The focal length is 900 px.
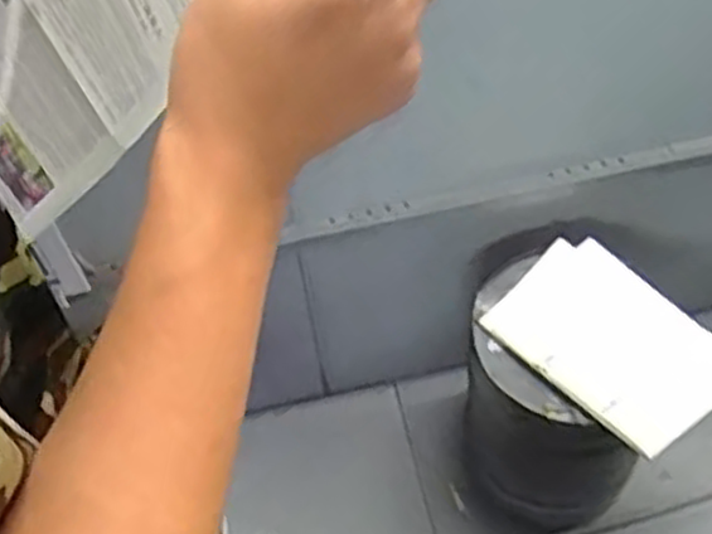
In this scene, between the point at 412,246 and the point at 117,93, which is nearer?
the point at 117,93

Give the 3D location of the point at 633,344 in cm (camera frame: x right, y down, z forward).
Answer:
(34.0, 9.5, 108.4)

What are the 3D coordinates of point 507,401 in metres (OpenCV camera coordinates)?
(0.186, 0.165, 1.095)

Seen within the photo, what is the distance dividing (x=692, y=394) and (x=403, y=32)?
32.71 inches

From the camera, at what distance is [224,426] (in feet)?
1.092

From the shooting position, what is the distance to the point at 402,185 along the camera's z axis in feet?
3.708

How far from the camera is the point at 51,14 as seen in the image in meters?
0.527

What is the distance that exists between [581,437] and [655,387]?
10.6 cm

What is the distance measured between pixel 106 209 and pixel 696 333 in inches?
28.52

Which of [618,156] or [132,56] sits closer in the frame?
[132,56]

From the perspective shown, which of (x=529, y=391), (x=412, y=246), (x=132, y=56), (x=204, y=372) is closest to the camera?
(x=204, y=372)

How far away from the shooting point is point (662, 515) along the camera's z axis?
51.83 inches

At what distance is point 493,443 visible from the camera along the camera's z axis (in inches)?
45.25

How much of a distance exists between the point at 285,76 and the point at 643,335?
2.879 feet

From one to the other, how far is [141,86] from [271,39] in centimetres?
22.5

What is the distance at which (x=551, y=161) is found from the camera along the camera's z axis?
3.747 ft

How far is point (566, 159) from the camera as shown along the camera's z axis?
1143mm

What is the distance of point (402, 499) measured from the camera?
53.04 inches

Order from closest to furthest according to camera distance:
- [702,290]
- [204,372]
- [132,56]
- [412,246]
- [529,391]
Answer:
1. [204,372]
2. [132,56]
3. [529,391]
4. [412,246]
5. [702,290]

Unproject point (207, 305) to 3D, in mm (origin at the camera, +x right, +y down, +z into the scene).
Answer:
(-54, 14, 331)

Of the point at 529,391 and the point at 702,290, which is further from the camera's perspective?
the point at 702,290

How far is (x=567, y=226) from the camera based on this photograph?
4.078 feet
